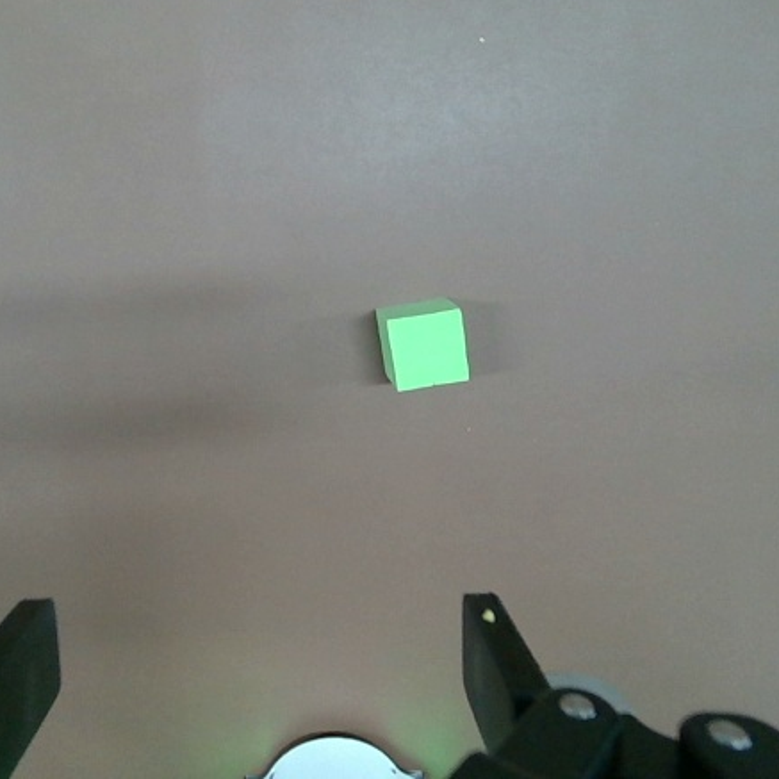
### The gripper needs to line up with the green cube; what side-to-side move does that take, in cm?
I'd say 10.5 centimetres right.

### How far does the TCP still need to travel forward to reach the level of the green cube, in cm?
38.3 centimetres along the approach axis.

